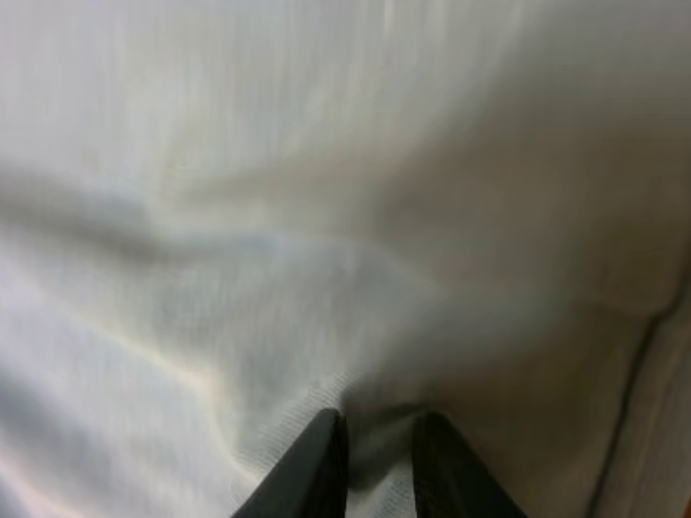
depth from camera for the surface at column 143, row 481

About 125 millimeters from the camera.

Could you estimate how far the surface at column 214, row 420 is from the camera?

Roughly 115 millimeters from the viewpoint.

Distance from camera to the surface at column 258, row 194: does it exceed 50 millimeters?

yes

